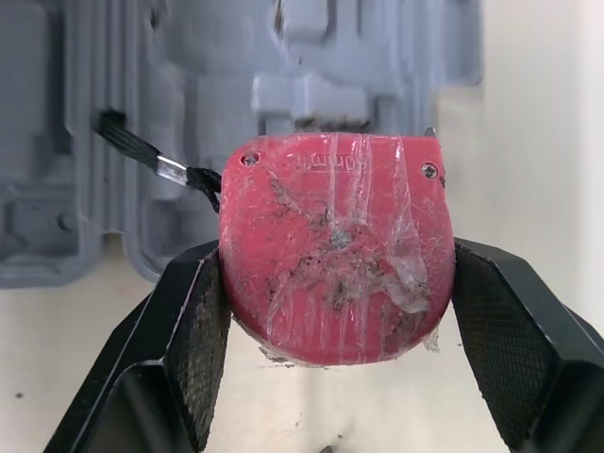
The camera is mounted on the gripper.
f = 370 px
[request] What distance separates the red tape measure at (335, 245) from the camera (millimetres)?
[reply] 85mm.
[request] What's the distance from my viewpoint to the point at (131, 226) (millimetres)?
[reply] 135mm.
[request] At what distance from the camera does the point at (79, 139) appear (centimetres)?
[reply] 13cm.
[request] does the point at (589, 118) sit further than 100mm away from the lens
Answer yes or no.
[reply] Yes.
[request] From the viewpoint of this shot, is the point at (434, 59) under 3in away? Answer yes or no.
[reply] No.
